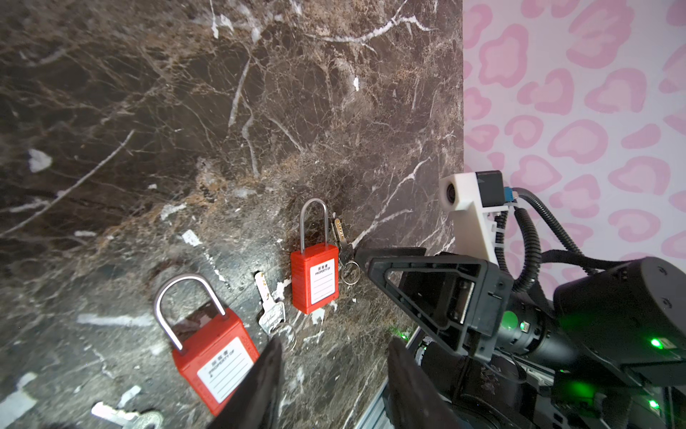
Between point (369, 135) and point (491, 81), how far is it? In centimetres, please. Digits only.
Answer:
36.4
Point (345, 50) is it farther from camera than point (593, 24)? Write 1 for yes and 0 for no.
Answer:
0
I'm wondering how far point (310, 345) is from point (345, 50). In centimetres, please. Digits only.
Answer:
25.8
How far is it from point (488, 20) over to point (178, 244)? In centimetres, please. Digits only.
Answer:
57.1
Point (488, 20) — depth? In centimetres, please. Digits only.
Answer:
42.3
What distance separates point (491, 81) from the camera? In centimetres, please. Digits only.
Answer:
45.4
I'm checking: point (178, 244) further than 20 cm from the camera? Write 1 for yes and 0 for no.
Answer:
0
